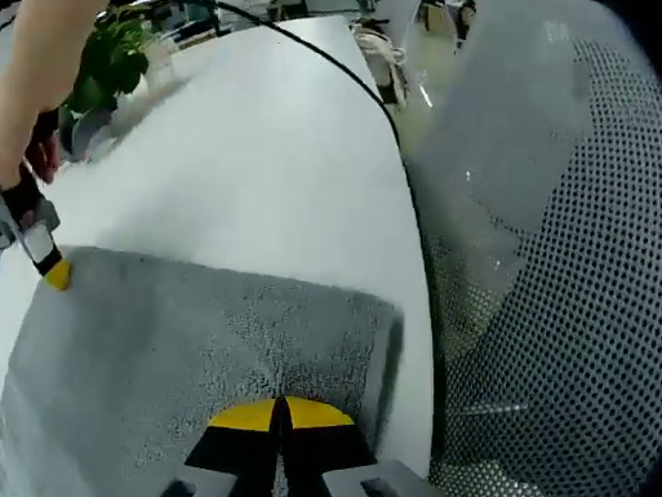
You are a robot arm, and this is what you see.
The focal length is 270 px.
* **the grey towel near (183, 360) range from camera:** 12.5 cm.
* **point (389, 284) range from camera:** 14.7 cm.
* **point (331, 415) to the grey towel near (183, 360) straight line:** 9.0 cm.
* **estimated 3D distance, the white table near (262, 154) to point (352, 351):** 18.5 cm.
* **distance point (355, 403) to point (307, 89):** 34.1 cm.
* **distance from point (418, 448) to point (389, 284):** 8.8 cm.
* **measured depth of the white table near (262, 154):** 22.9 cm.
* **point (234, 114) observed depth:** 29.1 cm.
